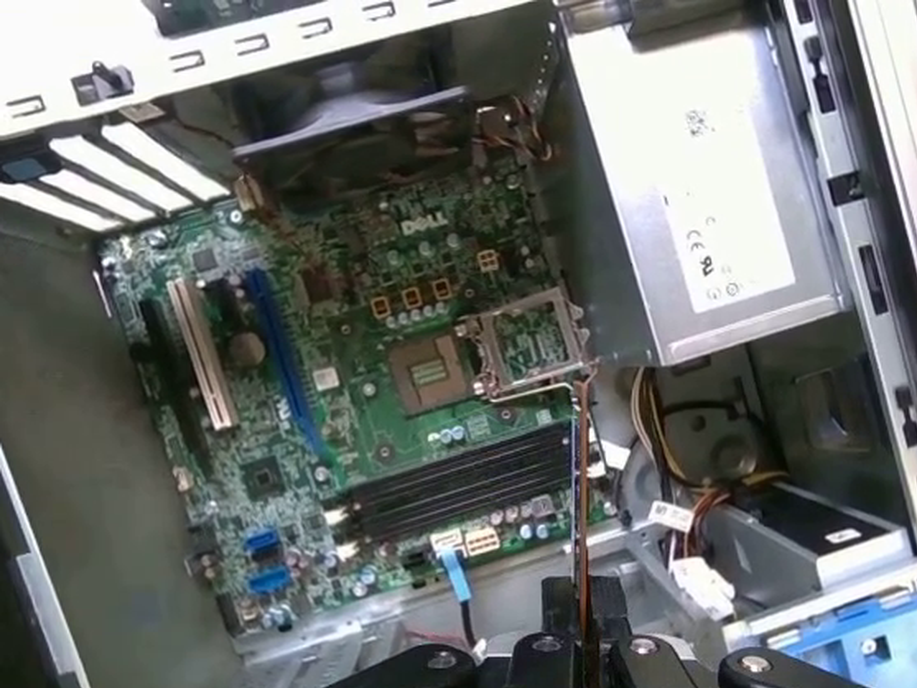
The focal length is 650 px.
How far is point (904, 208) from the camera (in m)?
0.240
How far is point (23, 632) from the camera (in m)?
0.222
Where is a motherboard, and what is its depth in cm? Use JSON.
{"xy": [356, 362], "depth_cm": 38.1}
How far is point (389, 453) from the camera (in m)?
0.385
